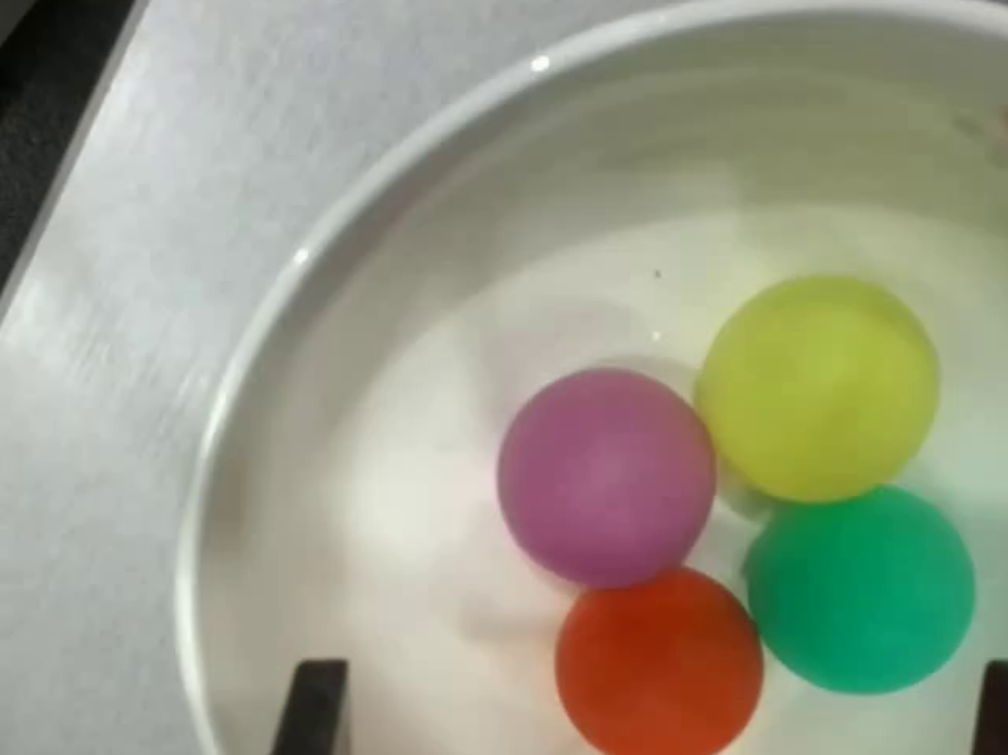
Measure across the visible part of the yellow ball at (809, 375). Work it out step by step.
Physical span ≈ 4.0 cm
Edges: (741, 307), (901, 467)
Span in the image = √((901 − 741)² + (467 − 307)²) = 226 px
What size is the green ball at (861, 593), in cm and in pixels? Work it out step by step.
Physical span ≈ 4.0 cm
Edges: (752, 615), (972, 572)
Span in the image = √((972 − 752)² + (615 − 572)²) = 224 px
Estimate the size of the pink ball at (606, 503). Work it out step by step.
Physical span ≈ 4.1 cm
Edges: (606, 368), (606, 586)
Span in the image = 586 − 368 = 218 px
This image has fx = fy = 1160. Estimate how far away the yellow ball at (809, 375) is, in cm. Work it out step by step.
Distance = focal length × physical span / span in the image = 1160 × 4.0 / 226 = 20.5 cm
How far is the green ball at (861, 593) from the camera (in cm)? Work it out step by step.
Distance = focal length × physical span / span in the image = 1160 × 4.0 / 224 = 20.7 cm
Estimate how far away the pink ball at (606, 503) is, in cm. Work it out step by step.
Distance = focal length × physical span / span in the image = 1160 × 4.1 / 218 = 21.8 cm
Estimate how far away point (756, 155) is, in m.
0.186
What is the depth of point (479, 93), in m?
0.144
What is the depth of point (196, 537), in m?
0.176
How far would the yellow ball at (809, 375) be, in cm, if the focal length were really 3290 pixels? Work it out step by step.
Distance = focal length × physical span / span in the image = 3290 × 4.0 / 226 = 58.2 cm
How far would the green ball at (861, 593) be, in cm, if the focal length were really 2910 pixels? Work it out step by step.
Distance = focal length × physical span / span in the image = 2910 × 4.0 / 224 = 52.0 cm
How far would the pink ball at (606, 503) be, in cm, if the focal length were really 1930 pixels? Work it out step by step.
Distance = focal length × physical span / span in the image = 1930 × 4.1 / 218 = 36.3 cm
